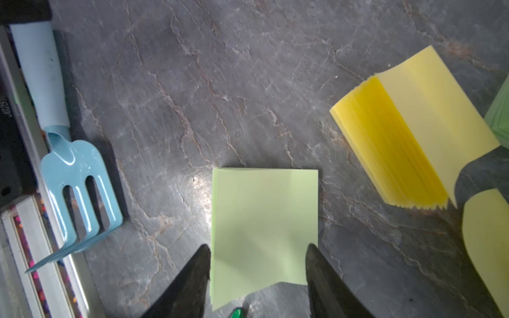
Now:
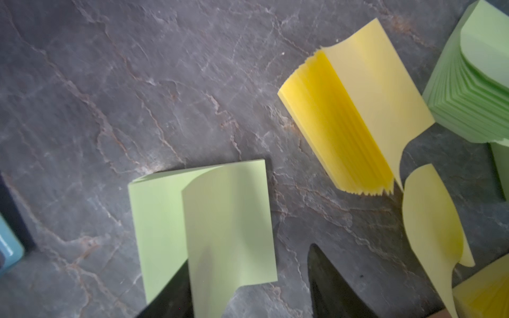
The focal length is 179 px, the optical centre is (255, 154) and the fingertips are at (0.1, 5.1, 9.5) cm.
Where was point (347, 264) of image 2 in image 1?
[395, 283]
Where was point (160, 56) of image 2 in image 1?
[234, 78]
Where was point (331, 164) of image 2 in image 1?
[379, 177]
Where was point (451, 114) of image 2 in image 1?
out of view
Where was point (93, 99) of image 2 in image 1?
[182, 110]
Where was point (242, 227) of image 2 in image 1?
[291, 226]
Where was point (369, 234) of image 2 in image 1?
[420, 255]
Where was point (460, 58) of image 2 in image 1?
out of view
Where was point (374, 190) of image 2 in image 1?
[427, 204]
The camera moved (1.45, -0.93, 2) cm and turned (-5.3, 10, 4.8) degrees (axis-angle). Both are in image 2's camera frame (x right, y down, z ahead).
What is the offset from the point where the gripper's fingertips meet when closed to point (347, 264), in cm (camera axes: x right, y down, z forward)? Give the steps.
In image 1: (395, 283)
Lens distortion: small
With the camera's turn undone = (395, 283) rotated by (5.3, -10, -4.8) degrees = (352, 239)
Disparity in y = 239 - 264 = -25 px
Pixels from centre = 239 - 154 = 85 px
Depth = (focal length * move down - pixels from centre * move ahead) / disparity = (179 * (-0.93) - 85 * 2) / (-25) = (-166.47 - 170) / (-25) = -336.47 / (-25) = 13.5 cm
Right of the camera: about 7.0 cm
Down from the camera: about 7.8 cm
Offset = (right, down, depth) - fingertips = (7.0, 7.8, 13.5) - (0.1, 5.1, 9.5) = (6.9, 2.7, 4.0) cm
Is that point where the fingertips would close? no
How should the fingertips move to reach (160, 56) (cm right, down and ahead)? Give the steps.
In image 1: (234, 78)
Lens distortion: small
With the camera's turn undone = (234, 78) rotated by (5.3, -10, -4.8) degrees = (192, 58)
Disparity in x = 192 - 160 = 32 px
Pixels from centre = 192 - 255 = -63 px
Depth = (focal length * move right - pixels from centre * move ahead) / disparity = (179 * 1.45 - (-63) * 2) / 32 = (259.55 - (-126)) / 32 = 385.55 / 32 = 12.0 cm
Right of the camera: about -6.4 cm
Down from the camera: about -6.1 cm
Offset = (right, down, depth) - fingertips = (-6.4, -6.1, 12.0) - (0.1, 5.1, 9.5) = (-6.5, -11.2, 2.5) cm
Is that point where the fingertips would close? no
